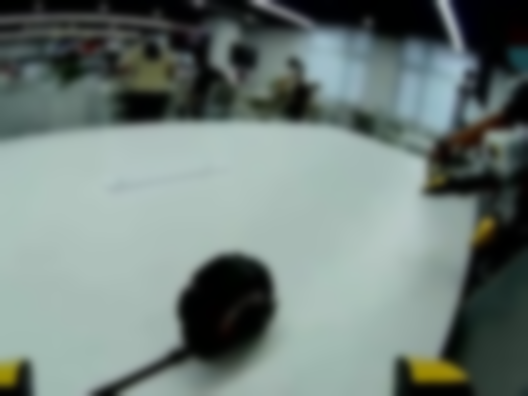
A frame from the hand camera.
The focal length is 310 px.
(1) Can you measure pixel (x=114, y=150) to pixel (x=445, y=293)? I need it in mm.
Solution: 820 mm
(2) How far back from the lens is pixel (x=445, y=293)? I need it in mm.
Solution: 395 mm
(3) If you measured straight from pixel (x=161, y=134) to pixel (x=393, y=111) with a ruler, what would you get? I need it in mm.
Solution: 5657 mm
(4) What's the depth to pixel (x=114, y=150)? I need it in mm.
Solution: 750 mm
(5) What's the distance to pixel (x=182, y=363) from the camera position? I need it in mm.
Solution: 229 mm
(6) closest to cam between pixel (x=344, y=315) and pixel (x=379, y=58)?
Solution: Pixel (x=344, y=315)
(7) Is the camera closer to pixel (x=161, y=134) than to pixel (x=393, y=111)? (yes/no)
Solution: Yes
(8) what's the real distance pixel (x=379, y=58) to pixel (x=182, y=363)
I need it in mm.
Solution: 6636 mm
